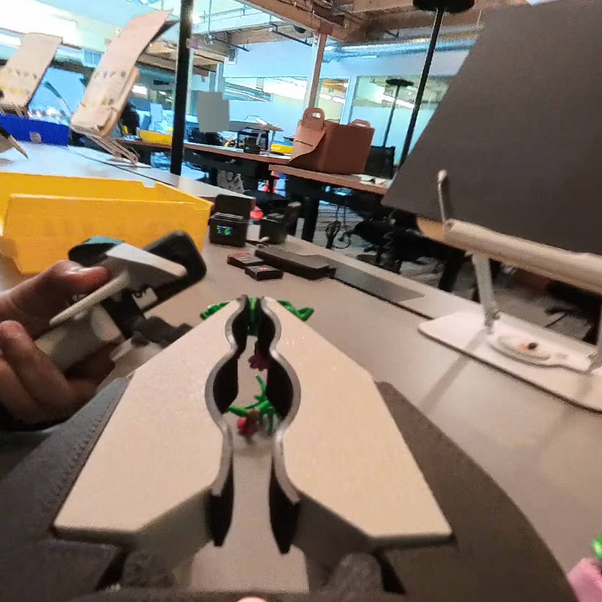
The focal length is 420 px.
- depth at the spot at pixel <132, 378>: 9.0 centimetres
- closer: the spot at pixel <421, 429> or the spot at pixel <38, 49>: The spot at pixel <421, 429>
- the spot at pixel <391, 260> camera depth: 215.5 centimetres
